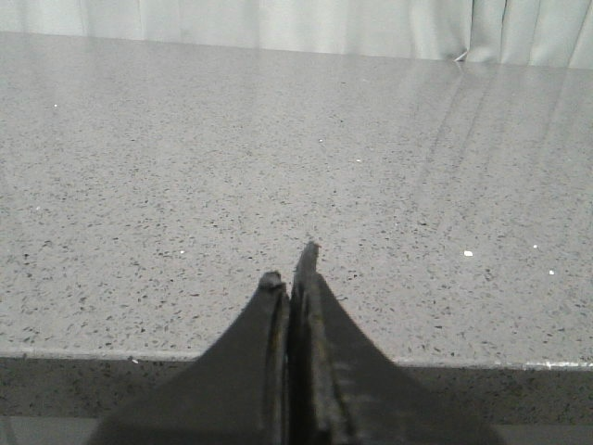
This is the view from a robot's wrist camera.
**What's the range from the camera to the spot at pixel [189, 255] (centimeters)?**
Roughly 24.4 centimeters.

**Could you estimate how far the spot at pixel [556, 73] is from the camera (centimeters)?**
Roughly 72.7 centimeters.

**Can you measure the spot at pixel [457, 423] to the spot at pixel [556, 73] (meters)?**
Roughly 0.806 meters.

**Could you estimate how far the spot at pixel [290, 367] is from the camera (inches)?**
Roughly 4.1 inches.

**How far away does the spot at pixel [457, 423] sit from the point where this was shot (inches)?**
Roughly 2.4 inches.

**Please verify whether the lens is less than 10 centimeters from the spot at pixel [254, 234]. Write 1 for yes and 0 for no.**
0

